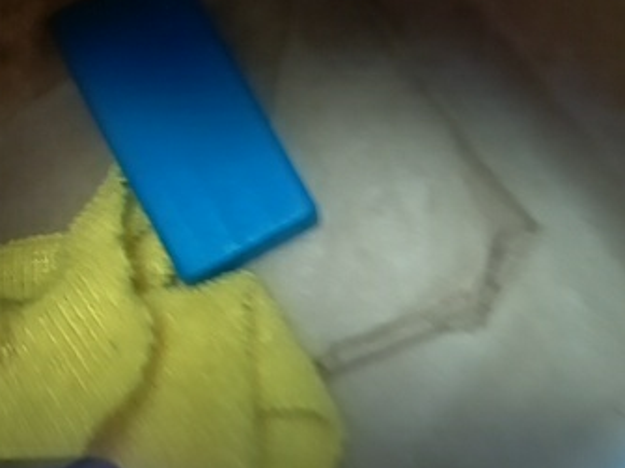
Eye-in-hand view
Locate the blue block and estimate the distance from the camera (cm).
x=181, y=118, 12.3 centimeters
